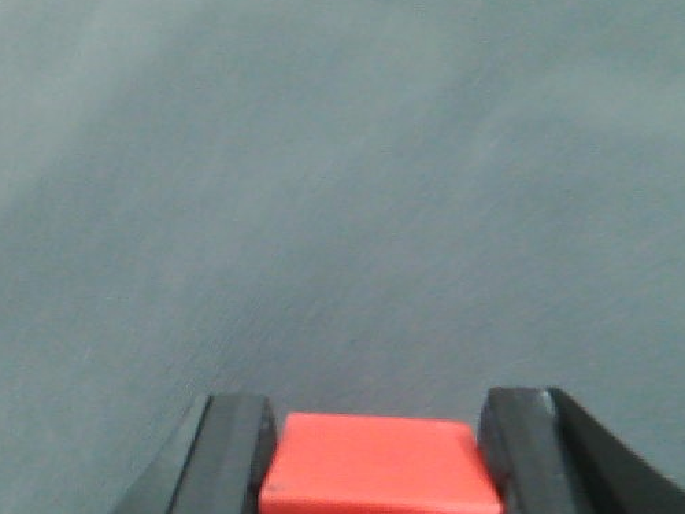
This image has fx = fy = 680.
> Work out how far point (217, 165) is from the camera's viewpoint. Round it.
~52 cm
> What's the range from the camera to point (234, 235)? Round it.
~47 cm
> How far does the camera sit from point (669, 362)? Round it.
~39 cm
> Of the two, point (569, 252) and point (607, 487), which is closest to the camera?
point (607, 487)
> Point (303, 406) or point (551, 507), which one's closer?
point (551, 507)
